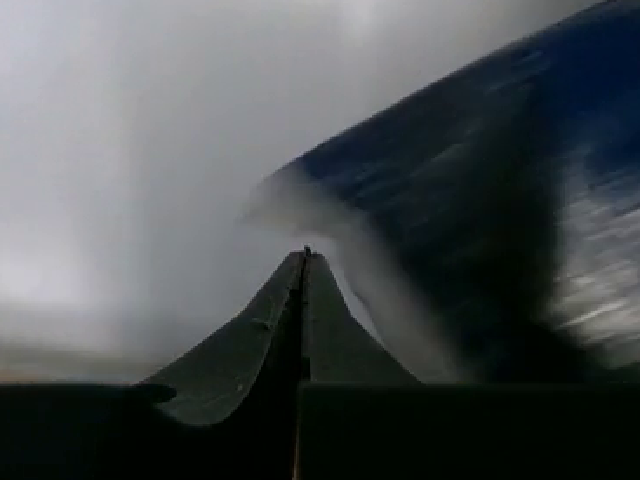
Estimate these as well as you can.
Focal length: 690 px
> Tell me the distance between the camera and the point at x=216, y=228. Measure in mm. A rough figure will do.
approx. 213 millimeters
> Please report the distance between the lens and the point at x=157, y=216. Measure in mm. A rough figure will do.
approx. 211 millimeters
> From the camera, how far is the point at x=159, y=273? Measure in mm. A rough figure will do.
approx. 216 millimeters
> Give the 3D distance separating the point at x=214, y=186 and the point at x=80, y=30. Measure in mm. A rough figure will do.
approx. 60 millimeters
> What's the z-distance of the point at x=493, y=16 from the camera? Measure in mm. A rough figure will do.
approx. 198 millimeters
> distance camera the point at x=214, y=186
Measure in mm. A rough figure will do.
approx. 209 millimeters
